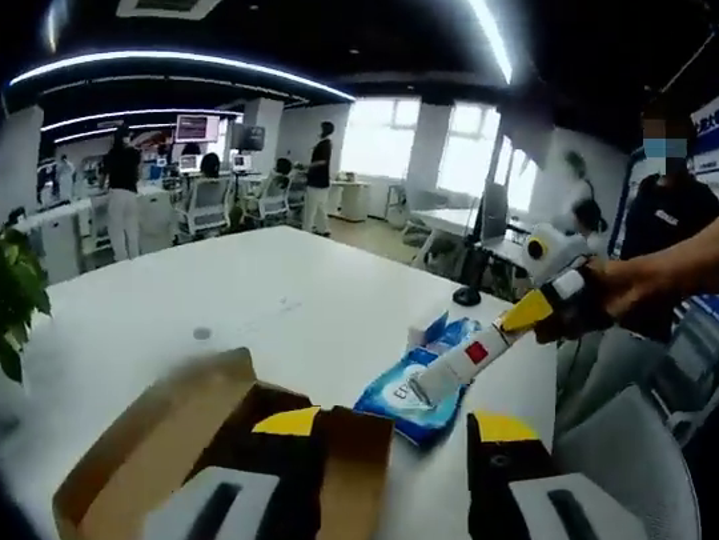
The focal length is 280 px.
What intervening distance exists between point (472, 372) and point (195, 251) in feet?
3.114

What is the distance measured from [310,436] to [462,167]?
4.595m

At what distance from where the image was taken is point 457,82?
3285 millimetres

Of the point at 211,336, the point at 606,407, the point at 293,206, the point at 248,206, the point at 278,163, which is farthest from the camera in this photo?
the point at 293,206

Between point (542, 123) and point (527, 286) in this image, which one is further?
point (527, 286)

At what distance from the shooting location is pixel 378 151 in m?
4.661

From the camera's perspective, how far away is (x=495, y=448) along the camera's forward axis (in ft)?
0.228

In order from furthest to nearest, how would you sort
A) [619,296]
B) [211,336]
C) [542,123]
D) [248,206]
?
[248,206]
[542,123]
[211,336]
[619,296]

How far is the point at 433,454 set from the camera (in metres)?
0.291

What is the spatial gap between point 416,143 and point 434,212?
2497 millimetres

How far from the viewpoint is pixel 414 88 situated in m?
3.991

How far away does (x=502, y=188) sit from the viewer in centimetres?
102.1

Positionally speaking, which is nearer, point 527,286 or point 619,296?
point 619,296

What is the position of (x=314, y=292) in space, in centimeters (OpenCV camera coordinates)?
(-11.0, 5.5, 68.4)

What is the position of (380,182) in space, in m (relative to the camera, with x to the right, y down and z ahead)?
(0.336, -1.547, 4.765)

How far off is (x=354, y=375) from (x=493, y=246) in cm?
79.2

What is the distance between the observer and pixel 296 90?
4524mm

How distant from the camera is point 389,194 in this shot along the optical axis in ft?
15.509

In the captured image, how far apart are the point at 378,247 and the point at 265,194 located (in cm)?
157.1

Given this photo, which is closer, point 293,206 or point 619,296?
point 619,296

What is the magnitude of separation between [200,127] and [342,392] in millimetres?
3288

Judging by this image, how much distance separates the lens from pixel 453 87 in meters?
3.600

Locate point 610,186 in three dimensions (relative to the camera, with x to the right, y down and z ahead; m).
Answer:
(3.216, -1.181, 2.445)
